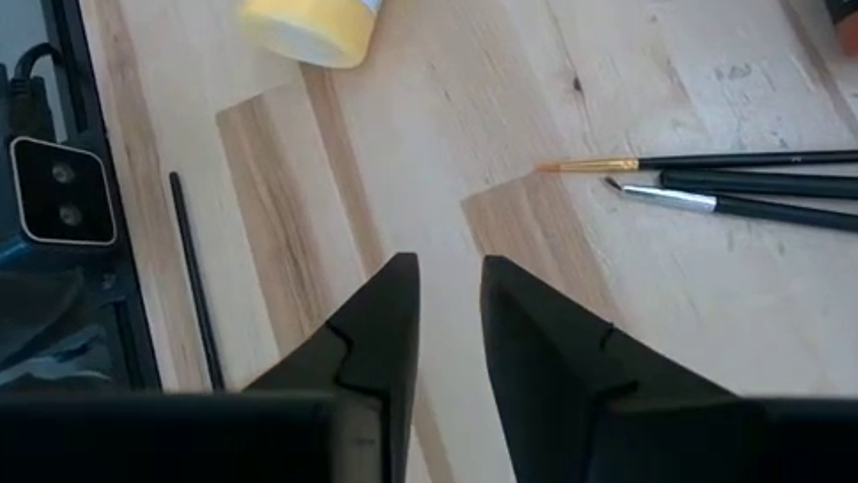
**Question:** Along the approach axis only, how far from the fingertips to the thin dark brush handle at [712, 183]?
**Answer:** about 8.8 centimeters

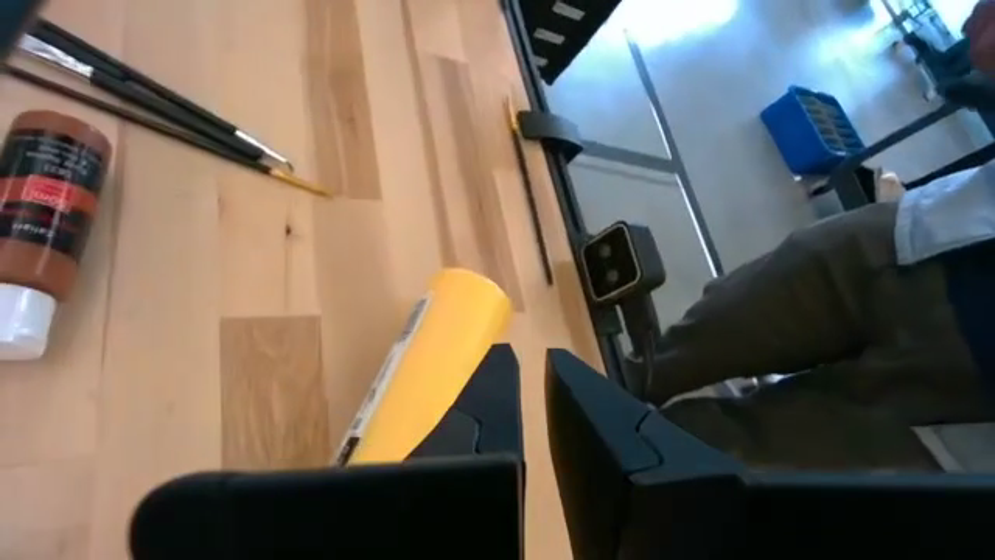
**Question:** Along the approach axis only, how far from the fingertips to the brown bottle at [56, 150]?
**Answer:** about 11.2 centimeters

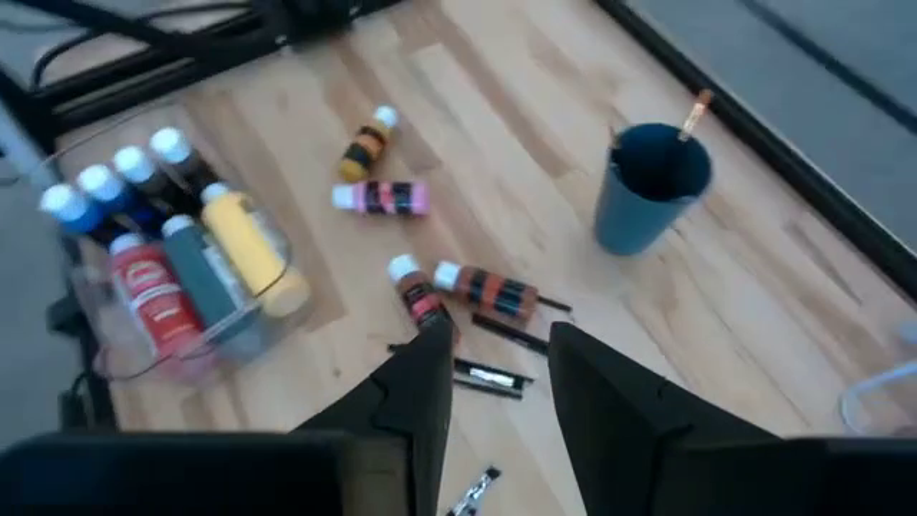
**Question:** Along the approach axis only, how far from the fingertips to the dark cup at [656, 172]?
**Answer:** about 33.9 centimeters

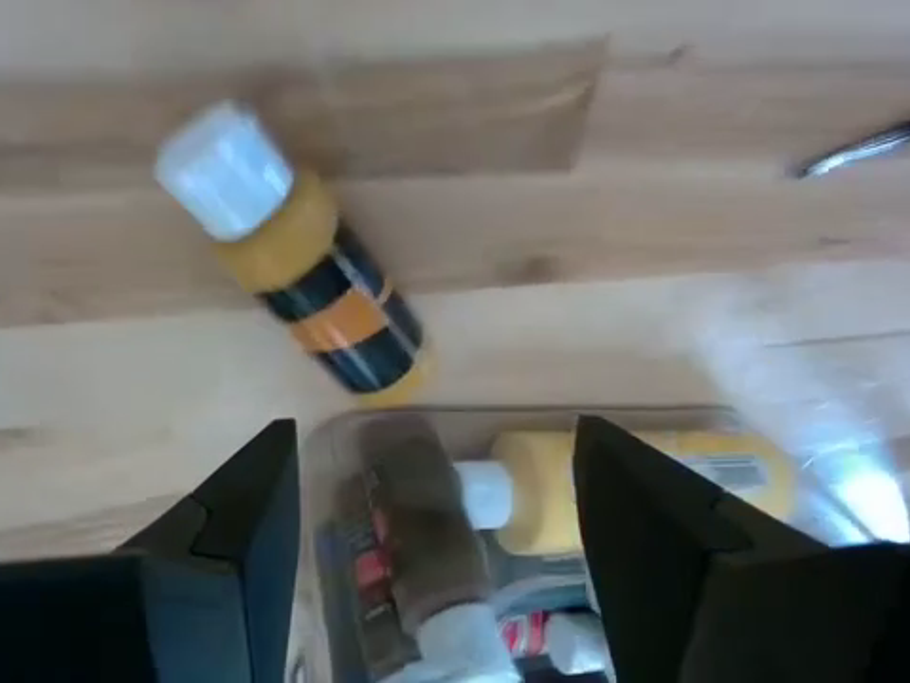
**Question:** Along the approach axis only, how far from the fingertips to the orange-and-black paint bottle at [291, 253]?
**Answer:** about 6.9 centimeters

